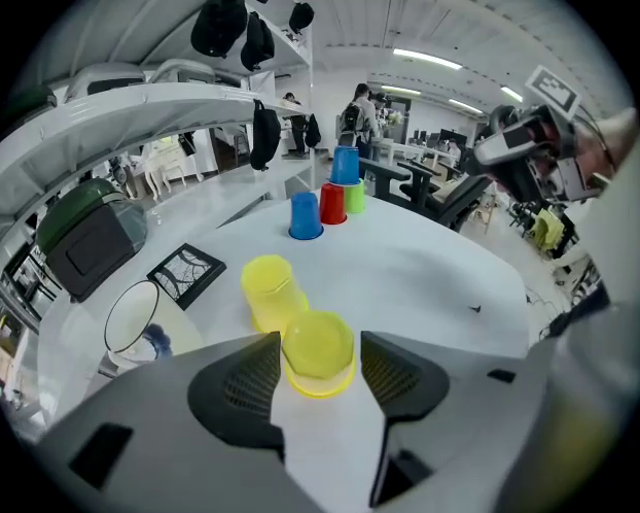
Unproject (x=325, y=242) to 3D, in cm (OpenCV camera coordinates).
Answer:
(1.1, -2.6, 29.0)

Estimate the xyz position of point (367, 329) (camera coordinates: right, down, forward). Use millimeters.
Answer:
(57, 87, 171)

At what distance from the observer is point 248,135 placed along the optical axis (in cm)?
126.2

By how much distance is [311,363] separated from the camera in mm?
97

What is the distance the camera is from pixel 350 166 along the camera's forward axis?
291mm

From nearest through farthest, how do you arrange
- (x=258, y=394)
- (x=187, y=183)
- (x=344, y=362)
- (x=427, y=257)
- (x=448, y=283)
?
1. (x=258, y=394)
2. (x=344, y=362)
3. (x=448, y=283)
4. (x=427, y=257)
5. (x=187, y=183)

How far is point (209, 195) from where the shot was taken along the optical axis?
592 millimetres

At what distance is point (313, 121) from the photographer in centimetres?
102.4

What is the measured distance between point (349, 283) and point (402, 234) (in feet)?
0.604

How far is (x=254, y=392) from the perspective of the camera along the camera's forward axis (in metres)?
0.073

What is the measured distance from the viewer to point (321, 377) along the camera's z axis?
96 millimetres

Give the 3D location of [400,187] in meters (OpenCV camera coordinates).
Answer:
(0.714, -0.607, 1.211)

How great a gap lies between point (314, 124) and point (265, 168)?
2.695ft

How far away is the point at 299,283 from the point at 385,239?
0.629 ft

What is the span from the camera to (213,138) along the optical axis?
7.856ft

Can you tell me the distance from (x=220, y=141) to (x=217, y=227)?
12.283 ft

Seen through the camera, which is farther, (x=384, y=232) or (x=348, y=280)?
(x=384, y=232)

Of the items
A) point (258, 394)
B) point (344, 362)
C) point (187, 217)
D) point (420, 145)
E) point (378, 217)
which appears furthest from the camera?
point (420, 145)

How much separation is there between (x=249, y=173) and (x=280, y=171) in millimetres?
211

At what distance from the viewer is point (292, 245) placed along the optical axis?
0.285 m

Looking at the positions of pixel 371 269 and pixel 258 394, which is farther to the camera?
pixel 371 269

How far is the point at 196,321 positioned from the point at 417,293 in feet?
1.042

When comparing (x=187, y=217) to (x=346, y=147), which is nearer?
(x=346, y=147)
